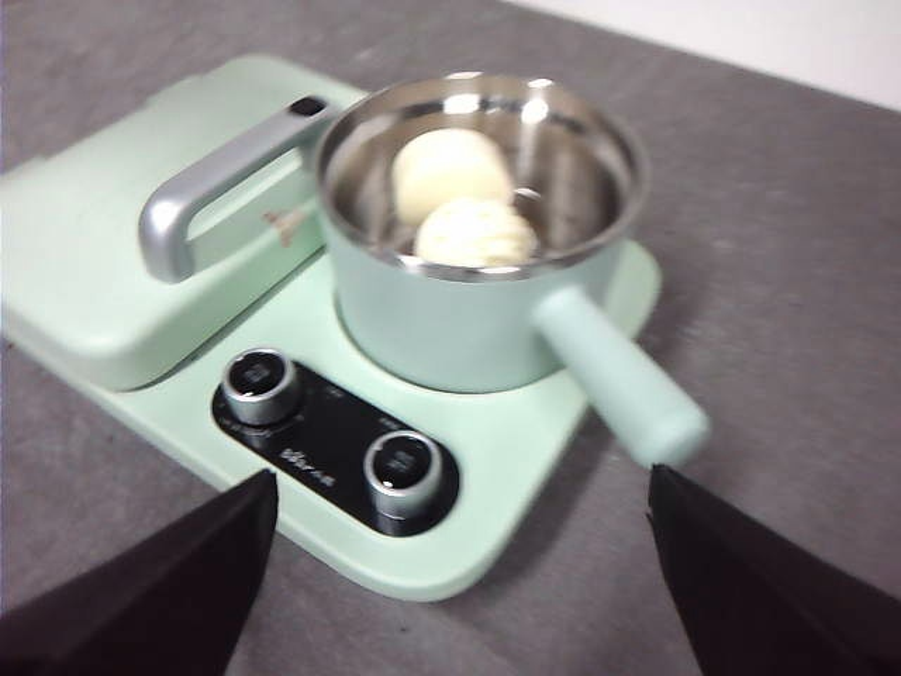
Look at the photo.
**Question:** Going 40 cm along the direction the fingers point: short of the chrome handle still? (Y/N)
**Answer:** N.

**Question:** Need to align with the chrome handle: what's my horizontal and vertical correction in centimetres?
**Answer:** Left: 12.2 cm, then up: 2.5 cm.

